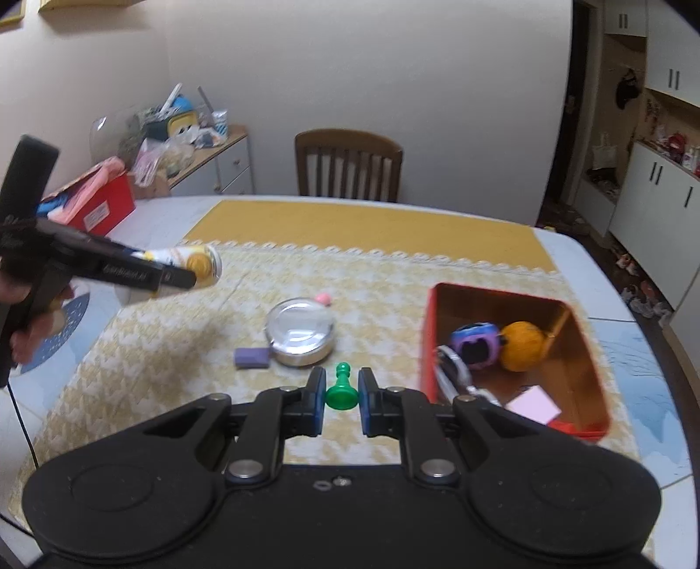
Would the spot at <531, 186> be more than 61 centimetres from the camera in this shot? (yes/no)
Yes

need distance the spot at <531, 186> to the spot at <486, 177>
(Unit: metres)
0.219 metres or so.

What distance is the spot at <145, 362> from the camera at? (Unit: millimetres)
Maybe 335 millimetres.

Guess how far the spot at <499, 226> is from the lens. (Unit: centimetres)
59.4 centimetres.

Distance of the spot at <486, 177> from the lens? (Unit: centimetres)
It's about 120.8 centimetres away.

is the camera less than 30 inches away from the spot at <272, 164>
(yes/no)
No

